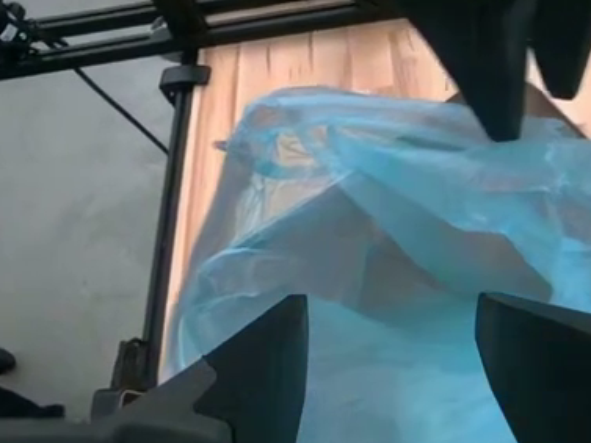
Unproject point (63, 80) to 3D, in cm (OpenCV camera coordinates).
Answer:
(-79.9, -48.9, 184.1)

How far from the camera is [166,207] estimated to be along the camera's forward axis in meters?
0.537

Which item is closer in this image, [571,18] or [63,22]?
[571,18]

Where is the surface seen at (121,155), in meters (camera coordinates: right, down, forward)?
(-0.531, -0.203, 1.621)

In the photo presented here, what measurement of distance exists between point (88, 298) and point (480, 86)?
1.421 m

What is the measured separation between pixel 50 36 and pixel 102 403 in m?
0.492

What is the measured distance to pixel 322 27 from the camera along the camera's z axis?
594 mm

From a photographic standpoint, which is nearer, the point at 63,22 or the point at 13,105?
the point at 63,22

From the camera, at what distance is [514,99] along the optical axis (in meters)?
0.169

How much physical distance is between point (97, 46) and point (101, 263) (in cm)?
92.8

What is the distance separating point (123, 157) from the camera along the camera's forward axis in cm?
161.6

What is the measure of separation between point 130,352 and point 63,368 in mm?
1046

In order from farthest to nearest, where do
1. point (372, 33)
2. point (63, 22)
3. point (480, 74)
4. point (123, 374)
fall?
point (63, 22)
point (372, 33)
point (123, 374)
point (480, 74)

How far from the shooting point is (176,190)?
1.786 ft

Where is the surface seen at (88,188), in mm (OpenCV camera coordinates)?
(-620, -99, 1596)

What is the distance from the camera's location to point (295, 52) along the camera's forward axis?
590mm

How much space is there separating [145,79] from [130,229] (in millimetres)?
565

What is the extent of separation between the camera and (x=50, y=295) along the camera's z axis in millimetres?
1458

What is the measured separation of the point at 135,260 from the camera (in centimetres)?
143.8

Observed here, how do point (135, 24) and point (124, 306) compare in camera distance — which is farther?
point (124, 306)

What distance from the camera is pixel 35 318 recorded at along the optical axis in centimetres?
143.8

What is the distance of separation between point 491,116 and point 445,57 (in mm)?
28

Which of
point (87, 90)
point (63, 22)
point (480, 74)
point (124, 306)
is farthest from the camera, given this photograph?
point (87, 90)
